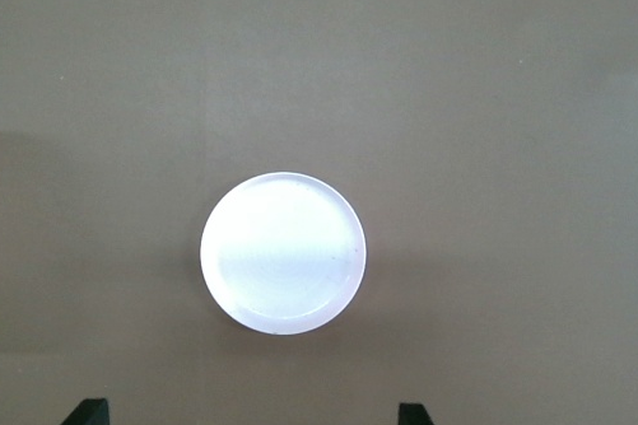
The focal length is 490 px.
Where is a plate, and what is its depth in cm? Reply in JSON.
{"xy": [283, 248], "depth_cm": 56.9}
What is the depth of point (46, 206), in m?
0.558
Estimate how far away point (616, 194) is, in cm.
56.9
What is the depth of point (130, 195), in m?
0.559
